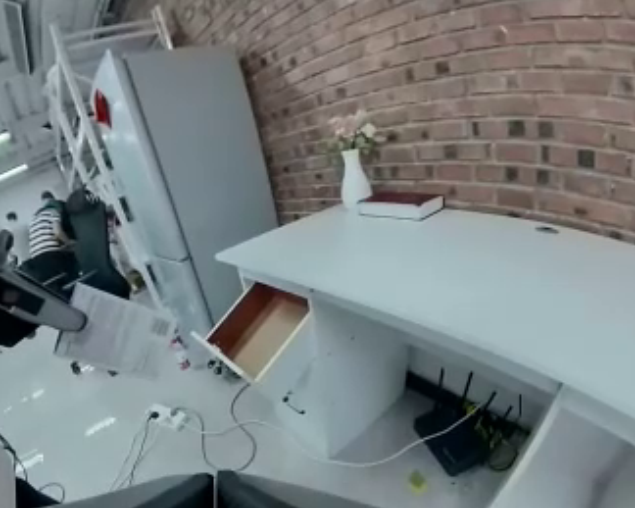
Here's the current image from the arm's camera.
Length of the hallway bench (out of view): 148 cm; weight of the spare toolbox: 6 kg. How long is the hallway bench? The hallway bench is 148 cm long.
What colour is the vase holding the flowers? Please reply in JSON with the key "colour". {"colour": "white"}
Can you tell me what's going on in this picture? A white desk with an open drawer stands against a brick wall beside a grey refrigerator, with a vase of flowers and a book on top and a black router with antennas underneath.
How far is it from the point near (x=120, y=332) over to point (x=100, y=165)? 60.4 in
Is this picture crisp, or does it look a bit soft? A bit soft
